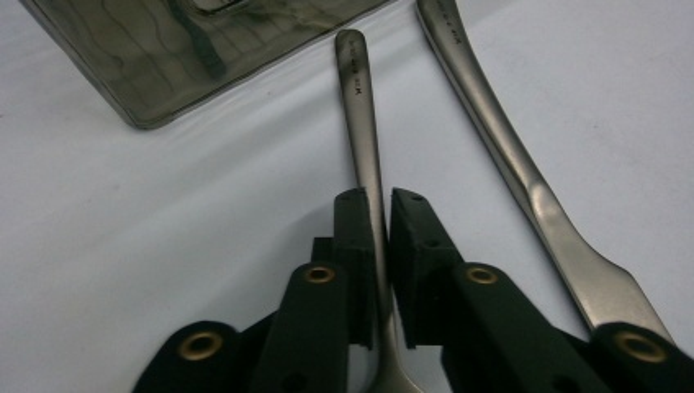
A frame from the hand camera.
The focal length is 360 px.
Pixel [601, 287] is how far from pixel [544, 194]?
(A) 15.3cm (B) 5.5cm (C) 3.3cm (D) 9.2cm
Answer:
C
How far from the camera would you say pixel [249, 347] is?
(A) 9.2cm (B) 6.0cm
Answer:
B
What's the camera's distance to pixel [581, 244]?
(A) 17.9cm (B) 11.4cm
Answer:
B
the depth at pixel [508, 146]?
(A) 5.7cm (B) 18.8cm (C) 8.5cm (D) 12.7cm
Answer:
D
